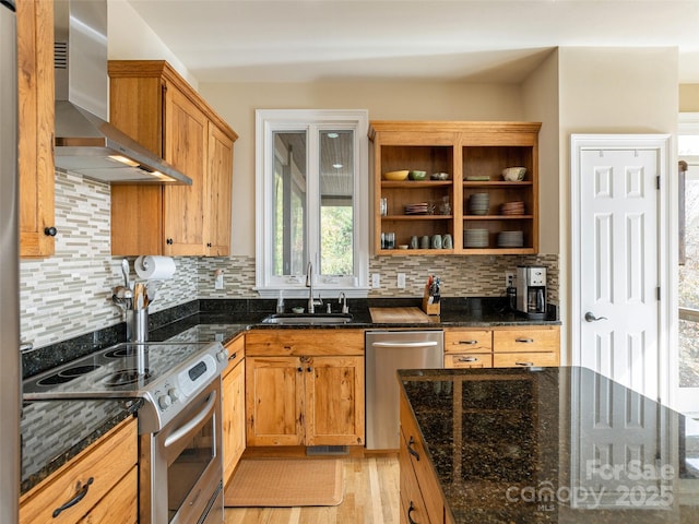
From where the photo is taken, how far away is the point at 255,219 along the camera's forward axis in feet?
10.9

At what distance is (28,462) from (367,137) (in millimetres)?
2946

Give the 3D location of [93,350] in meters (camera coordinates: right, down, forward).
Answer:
(-1.25, 0.43, 1.98)

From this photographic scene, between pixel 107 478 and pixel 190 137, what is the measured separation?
1.88m

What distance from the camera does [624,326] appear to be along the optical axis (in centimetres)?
282

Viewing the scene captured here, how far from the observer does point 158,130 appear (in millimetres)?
2094

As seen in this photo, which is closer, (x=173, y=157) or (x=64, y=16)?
(x=64, y=16)

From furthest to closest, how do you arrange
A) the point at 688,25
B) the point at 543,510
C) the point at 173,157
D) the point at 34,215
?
the point at 688,25, the point at 173,157, the point at 34,215, the point at 543,510

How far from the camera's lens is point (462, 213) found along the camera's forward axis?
313cm

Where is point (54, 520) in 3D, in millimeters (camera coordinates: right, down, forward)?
(-689, 603, 946)

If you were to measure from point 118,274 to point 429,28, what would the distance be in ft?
7.88

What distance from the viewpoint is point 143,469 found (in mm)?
1344

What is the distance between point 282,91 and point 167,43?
90 cm

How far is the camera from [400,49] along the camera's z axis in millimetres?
2840

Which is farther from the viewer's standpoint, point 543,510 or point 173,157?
point 173,157

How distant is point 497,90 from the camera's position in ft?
11.1

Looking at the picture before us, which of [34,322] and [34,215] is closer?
[34,215]

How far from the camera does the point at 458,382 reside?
1405mm

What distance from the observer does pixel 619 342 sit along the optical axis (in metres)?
2.82

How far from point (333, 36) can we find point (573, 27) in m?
1.54

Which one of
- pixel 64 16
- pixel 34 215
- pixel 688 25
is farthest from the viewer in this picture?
pixel 688 25

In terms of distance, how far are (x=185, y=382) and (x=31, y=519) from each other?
29.4 inches

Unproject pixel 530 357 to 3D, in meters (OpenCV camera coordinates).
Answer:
(1.23, 0.65, 2.77)
